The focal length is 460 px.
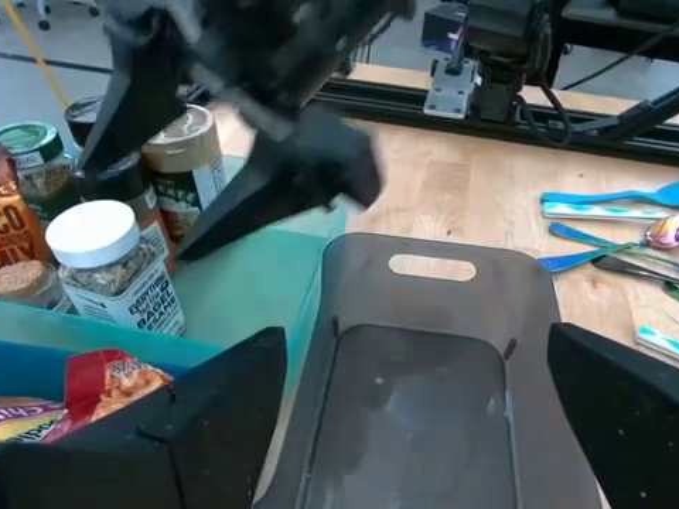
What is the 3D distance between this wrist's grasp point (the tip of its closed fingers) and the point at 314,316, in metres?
0.173

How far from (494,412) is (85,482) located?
28.5 cm

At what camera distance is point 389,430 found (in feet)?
0.925

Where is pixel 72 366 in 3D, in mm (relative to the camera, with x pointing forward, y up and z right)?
(175, -42, -98)

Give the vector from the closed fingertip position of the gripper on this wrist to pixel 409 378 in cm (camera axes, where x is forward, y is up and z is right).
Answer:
(20.0, -6.4, 3.0)

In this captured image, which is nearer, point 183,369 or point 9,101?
point 183,369

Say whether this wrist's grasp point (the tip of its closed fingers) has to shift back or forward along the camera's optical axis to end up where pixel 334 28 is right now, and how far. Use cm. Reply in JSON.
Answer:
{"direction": "forward", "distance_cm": 12.2}

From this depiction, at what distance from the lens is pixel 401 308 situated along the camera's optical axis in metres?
0.326

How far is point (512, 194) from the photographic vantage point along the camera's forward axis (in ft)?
1.517

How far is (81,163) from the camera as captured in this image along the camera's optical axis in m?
0.259

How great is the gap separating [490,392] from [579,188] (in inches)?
11.10

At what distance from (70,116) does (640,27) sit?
0.807 m

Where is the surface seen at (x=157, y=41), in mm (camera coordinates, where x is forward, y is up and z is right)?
(256, 116, -98)

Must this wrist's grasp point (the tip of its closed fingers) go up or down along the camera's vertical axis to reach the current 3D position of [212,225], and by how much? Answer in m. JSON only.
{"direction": "up", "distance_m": 0.034}

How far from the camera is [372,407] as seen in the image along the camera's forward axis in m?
0.292

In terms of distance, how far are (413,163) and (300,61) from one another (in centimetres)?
29.7

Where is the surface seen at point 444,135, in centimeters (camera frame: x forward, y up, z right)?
(55.0, 14.5, 12.9)

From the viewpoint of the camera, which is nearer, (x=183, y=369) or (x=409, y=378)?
(x=183, y=369)

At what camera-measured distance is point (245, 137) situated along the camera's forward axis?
1.787 feet

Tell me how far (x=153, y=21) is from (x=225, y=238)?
4.93 inches

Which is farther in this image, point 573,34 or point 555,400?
point 573,34

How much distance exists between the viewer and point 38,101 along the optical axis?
253.6 centimetres

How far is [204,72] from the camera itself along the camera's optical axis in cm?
24.0

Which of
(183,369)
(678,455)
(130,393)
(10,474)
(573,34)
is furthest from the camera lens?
(573,34)

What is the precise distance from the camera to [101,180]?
0.979ft

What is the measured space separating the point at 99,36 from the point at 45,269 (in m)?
3.605

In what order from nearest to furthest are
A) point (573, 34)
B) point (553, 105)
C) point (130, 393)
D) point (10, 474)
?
point (10, 474), point (130, 393), point (553, 105), point (573, 34)
